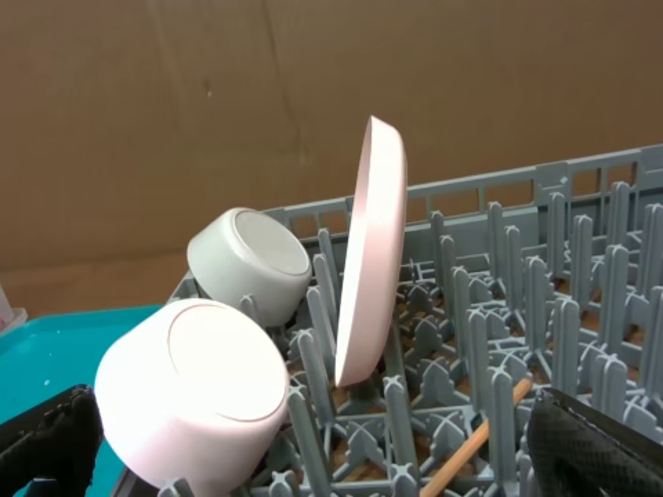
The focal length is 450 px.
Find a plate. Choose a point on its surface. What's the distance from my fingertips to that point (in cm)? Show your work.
Where the fingertips would meet: pixel (311, 411), depth ≈ 9.5 cm
Plate: pixel (369, 249), depth ≈ 23.2 cm
Forward = object depth − fingertip depth = 23.2 − 9.5 = 13.7 cm
Right of the fingertips ≈ 3.0 cm
Down from the fingertips ≈ -3.3 cm
Distance = √(forward² + right² + down²) = √(13.7² + 3.0² + (-3.3)²) = 14.4 cm
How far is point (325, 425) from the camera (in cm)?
31.4
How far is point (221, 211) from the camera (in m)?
0.675
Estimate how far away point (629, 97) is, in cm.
50.2
